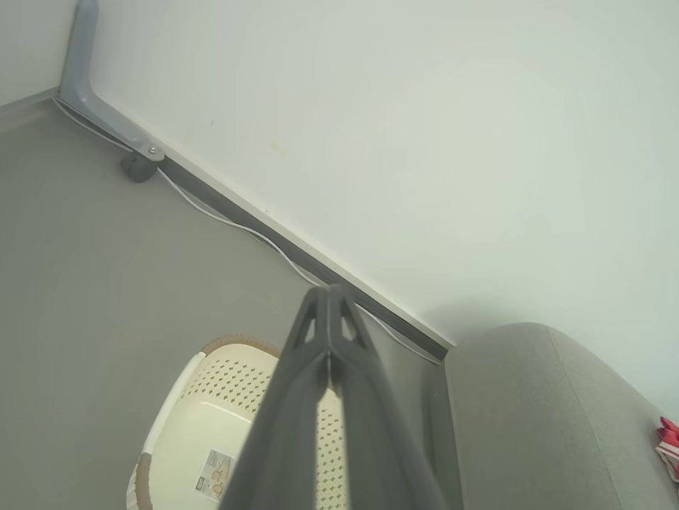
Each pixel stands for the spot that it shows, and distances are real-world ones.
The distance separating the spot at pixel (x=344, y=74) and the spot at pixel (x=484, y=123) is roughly twenty-six centimetres.
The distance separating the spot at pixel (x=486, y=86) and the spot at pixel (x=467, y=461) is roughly sixty-six centimetres.
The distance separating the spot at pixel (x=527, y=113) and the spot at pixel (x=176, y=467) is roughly seventy-eight centimetres.
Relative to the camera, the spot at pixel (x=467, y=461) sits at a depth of sixty centimetres.
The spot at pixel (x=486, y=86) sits fifty-nine centimetres from the camera.
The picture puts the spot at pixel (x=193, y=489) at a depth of forty-four centimetres.
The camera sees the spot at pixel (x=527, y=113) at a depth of sixty centimetres.
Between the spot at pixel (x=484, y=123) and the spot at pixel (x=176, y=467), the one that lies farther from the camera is the spot at pixel (x=484, y=123).
